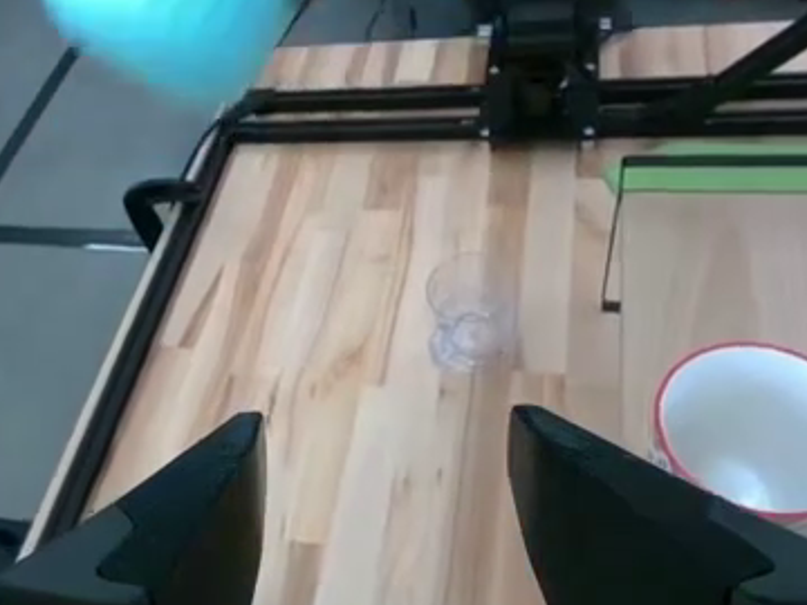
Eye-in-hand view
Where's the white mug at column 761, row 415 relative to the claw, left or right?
Right.
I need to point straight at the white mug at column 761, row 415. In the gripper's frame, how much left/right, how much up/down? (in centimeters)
19.3 cm to the right, 10.1 cm down.
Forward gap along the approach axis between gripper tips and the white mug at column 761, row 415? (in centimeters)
Roughly 19.9 cm.
